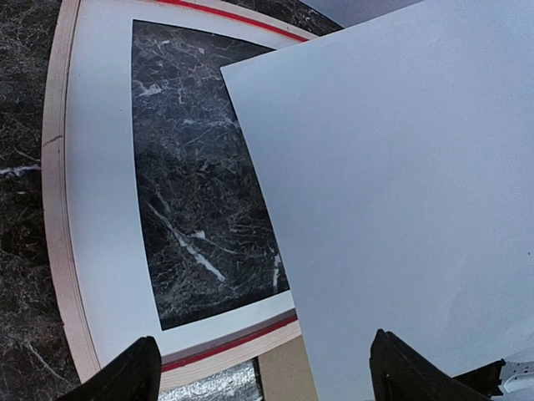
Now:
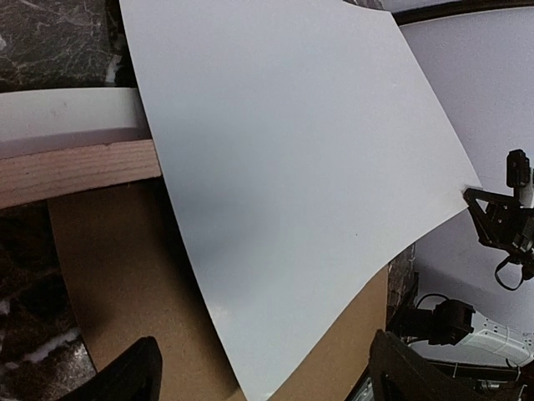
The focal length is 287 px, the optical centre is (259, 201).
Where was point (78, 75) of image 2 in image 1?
[261, 286]
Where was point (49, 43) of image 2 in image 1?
[245, 272]
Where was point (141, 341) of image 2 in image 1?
on the gripper
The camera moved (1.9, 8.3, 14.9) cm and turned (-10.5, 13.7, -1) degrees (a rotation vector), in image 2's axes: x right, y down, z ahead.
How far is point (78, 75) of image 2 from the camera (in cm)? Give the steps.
Same point in image 1: (261, 286)
Lens distortion: too large to triangulate
Estimated depth ≈ 9.8 cm
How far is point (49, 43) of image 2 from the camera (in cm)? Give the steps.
Same point in image 1: (245, 272)
Lens distortion: too large to triangulate
Estimated depth ≈ 8.5 cm
